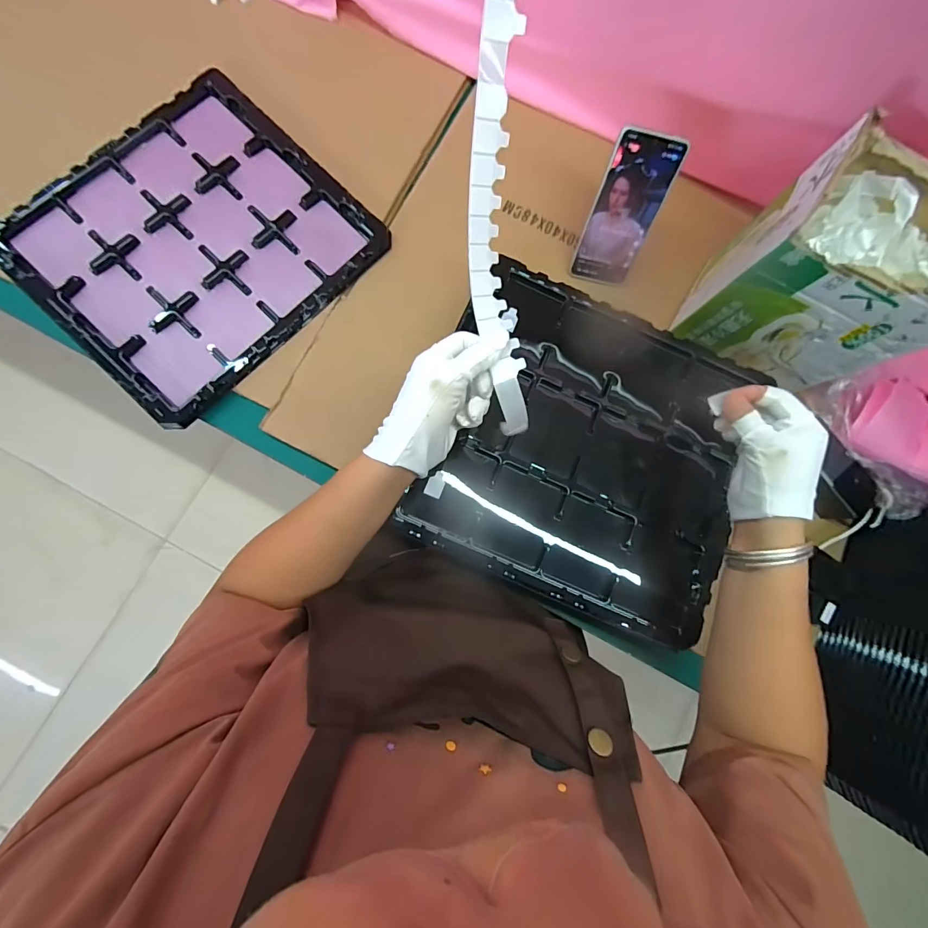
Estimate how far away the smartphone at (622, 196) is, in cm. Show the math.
Edges: (656, 133), (599, 282)
True span parallel to the image plane ≈ 19.7 cm
Span in pixels = √((656 - 599)² + (282 - 133)²) = 160 px
Focal length ≈ 410 px
Depth = focal length · true span / span in pixels = 410 · 19.7 / 160 = 50.5 cm
